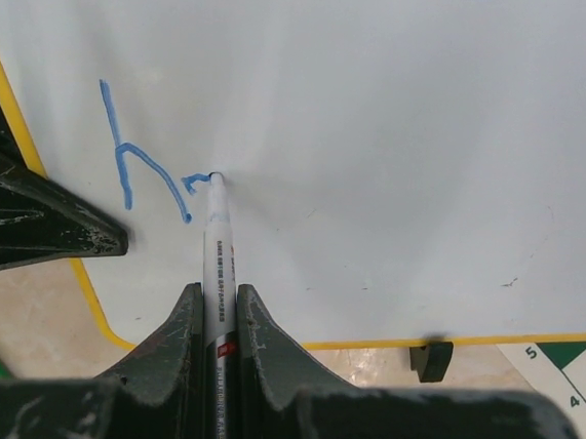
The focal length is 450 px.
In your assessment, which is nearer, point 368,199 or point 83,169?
point 83,169

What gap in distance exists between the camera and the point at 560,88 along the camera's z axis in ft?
0.54

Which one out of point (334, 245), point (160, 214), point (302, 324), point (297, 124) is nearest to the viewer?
point (297, 124)

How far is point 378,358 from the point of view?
0.912 feet

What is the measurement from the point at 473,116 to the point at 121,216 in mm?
144

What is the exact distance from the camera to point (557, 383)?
28.5 cm

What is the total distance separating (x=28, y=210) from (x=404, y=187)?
152mm

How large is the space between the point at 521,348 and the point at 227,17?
259 millimetres

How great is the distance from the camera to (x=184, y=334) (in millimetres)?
91

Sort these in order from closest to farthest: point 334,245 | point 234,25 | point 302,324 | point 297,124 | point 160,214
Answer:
point 234,25 → point 297,124 → point 160,214 → point 334,245 → point 302,324

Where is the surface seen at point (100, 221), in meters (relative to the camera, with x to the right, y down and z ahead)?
(-0.080, 0.001, 0.175)

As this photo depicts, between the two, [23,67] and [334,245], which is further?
[334,245]

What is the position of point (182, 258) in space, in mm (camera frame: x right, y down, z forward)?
(-52, 18, 203)

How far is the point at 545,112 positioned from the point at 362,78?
2.70 inches

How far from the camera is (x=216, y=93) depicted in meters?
0.15

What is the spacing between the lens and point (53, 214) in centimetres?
16.8

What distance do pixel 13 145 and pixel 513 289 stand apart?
24.0cm

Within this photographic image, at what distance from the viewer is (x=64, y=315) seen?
264 millimetres

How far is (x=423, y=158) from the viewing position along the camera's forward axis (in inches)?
7.03

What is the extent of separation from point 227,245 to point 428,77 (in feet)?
0.29

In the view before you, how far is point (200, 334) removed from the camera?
9.4 cm

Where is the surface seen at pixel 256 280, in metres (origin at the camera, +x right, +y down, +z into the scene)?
(-0.019, 0.030, 0.216)

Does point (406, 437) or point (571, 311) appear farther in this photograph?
point (571, 311)
